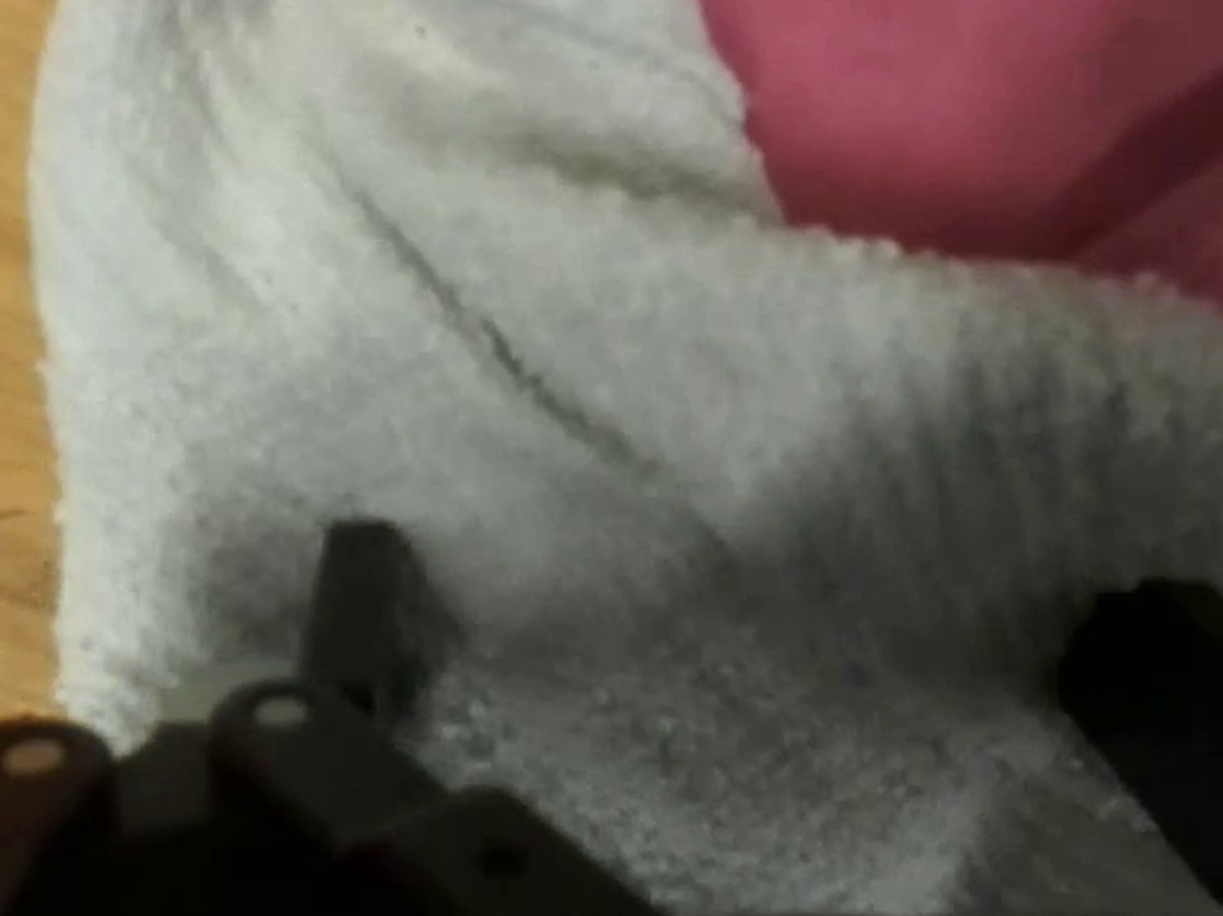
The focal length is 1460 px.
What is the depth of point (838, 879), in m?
0.156
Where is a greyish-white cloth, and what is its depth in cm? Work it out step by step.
Position in the image: (382, 124)
Edges: (44, 56), (1146, 822)
Span in the image = √((1146 − 44)² + (822 − 56)²) = 1342 px
True span ≈ 14.0 cm
Distance = focal length × true span / span in the image = 1460 × 14.0 / 1342 = 15.2 cm
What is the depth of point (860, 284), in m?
0.139
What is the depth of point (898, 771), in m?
0.155
